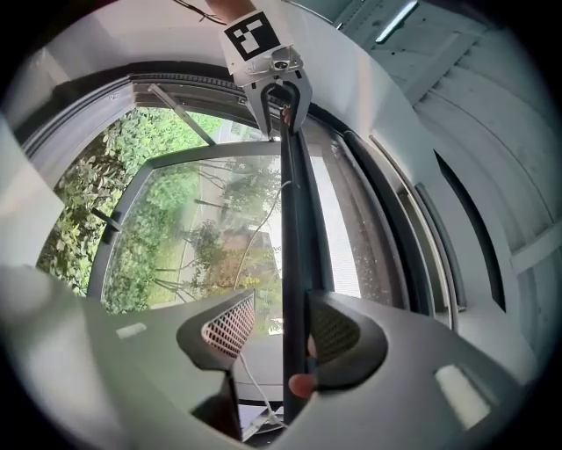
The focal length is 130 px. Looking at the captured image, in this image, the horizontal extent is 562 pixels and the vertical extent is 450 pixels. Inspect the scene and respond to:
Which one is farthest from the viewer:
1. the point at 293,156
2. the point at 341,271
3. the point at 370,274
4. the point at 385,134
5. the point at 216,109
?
the point at 385,134

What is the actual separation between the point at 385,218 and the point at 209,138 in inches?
23.23

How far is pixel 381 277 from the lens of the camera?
8.05 inches

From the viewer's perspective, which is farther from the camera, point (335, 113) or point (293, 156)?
point (335, 113)

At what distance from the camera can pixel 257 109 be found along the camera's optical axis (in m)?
0.177

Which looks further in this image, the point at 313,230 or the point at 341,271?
the point at 341,271

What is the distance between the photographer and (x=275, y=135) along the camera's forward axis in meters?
0.418

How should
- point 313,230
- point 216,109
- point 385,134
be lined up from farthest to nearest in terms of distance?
point 385,134
point 216,109
point 313,230

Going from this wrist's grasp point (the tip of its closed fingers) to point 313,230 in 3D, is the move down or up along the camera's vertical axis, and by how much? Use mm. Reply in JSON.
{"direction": "up", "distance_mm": 48}

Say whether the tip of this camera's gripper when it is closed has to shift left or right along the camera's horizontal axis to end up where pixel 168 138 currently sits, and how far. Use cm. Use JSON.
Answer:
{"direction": "left", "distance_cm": 69.4}

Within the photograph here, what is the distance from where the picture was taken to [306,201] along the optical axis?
0.139 meters

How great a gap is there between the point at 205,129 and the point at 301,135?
0.395 meters

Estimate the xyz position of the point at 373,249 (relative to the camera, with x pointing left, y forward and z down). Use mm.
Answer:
(-188, 234, 47)

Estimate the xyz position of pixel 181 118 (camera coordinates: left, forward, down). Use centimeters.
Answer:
(32.9, 31.2, -35.9)

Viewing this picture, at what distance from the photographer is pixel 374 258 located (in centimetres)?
22.8

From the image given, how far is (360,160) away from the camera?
320mm

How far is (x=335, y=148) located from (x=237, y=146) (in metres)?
0.346

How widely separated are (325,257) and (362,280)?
0.650 feet

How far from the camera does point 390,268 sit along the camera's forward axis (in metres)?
0.192

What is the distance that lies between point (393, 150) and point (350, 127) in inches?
10.17

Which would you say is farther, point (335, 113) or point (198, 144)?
point (198, 144)

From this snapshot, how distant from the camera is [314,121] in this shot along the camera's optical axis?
1.167 ft

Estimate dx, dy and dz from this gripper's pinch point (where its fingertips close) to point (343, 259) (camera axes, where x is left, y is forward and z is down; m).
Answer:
(-0.151, 0.174, 0.024)

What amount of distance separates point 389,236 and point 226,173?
1.559 ft

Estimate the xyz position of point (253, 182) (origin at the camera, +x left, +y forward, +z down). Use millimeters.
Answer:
(81, 395, -133)

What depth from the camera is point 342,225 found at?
32.0cm

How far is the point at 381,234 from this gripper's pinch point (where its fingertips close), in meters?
0.238
